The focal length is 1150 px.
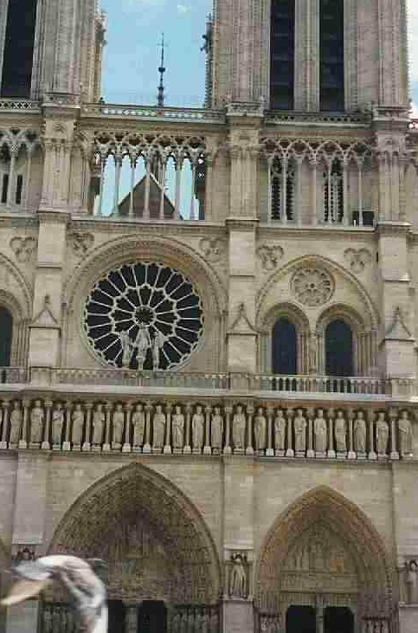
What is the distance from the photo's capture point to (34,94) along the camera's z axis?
34187 mm

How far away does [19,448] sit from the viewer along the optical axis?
29843 millimetres

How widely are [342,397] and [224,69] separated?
11.0 metres

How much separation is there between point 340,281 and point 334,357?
7.06 feet

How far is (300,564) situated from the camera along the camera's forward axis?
1202 inches

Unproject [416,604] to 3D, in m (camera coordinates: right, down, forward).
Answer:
(5.16, 7.16, 29.10)

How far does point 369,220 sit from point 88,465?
11.0 metres

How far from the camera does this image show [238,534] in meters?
29.4

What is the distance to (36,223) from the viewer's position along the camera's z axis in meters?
32.6

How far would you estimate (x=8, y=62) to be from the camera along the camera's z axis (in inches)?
1381

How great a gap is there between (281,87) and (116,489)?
1368 cm

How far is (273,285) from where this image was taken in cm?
3267

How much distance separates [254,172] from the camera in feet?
109

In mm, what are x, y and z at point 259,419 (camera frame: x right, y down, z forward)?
(1327, 2724, 30618)

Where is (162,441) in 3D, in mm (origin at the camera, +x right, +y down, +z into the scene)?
(-1230, 3269, 30275)

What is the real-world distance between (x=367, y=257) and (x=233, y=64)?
7317 millimetres

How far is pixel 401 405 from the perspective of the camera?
1213 inches

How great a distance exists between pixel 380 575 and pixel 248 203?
10.8 m
